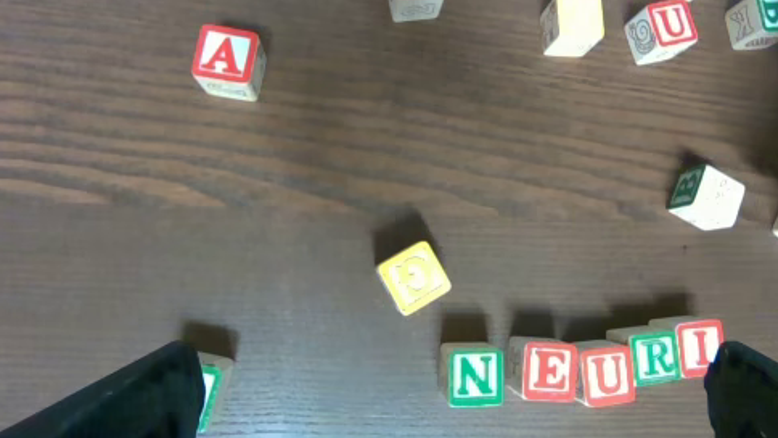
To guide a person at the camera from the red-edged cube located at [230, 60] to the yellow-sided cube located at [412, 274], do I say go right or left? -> right
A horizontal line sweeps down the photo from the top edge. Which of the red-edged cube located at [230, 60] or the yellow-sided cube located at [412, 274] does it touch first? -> the red-edged cube
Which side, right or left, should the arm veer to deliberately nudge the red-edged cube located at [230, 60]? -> left
